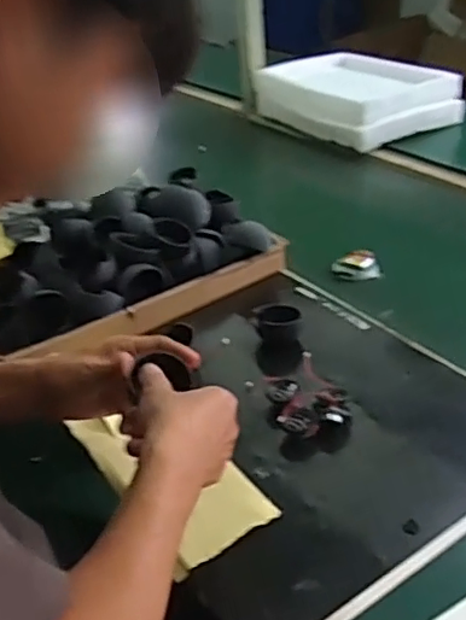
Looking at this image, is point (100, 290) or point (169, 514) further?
point (100, 290)

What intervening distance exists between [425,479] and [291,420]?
14.0cm

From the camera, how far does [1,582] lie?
0.34m

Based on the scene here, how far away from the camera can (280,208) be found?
1.51 meters

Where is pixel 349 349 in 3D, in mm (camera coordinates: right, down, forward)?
(141, 48, 827)

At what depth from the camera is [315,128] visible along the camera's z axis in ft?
4.99

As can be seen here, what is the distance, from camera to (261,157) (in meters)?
1.64

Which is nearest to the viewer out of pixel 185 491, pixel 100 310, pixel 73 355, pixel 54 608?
pixel 54 608

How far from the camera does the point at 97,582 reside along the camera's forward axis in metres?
0.38

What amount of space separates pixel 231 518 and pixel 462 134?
1207 mm

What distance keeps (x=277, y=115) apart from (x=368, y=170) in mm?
341

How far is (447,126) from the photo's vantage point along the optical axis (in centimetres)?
150.7

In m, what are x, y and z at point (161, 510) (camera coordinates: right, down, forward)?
(-0.047, 0.131, 0.448)

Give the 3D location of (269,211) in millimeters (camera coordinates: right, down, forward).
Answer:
(82, -216, 1527)

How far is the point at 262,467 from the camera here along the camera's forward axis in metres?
0.66

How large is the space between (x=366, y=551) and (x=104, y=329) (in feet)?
1.38

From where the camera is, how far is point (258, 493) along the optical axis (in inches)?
24.17

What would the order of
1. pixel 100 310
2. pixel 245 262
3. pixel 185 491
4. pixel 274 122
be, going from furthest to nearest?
1. pixel 274 122
2. pixel 245 262
3. pixel 100 310
4. pixel 185 491

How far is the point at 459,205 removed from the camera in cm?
114.6

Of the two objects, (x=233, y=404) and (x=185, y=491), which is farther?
(x=233, y=404)

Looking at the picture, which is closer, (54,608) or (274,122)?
(54,608)

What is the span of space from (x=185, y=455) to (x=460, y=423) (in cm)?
34.0

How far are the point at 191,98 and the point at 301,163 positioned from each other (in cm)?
44.7
